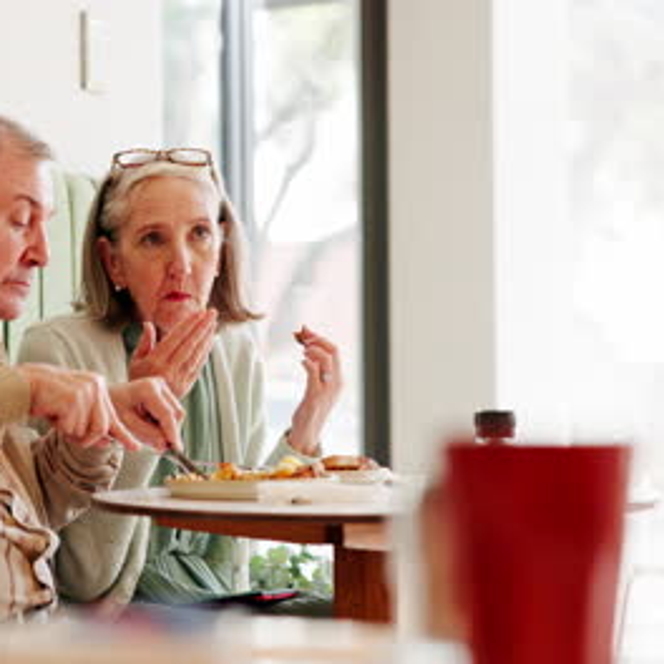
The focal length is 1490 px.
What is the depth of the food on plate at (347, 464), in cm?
232.5
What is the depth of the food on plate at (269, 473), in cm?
223.2
